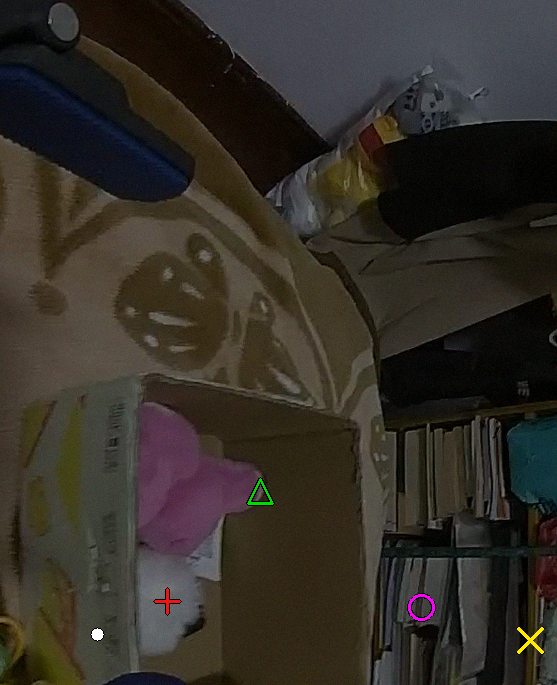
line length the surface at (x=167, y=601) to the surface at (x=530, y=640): 863 mm
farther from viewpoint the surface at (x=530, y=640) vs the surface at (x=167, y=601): The surface at (x=530, y=640)
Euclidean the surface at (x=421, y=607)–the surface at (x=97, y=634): 980 mm
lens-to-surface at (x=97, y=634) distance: 194 mm
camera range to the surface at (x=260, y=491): 308 mm
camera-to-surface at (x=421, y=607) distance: 1018 mm
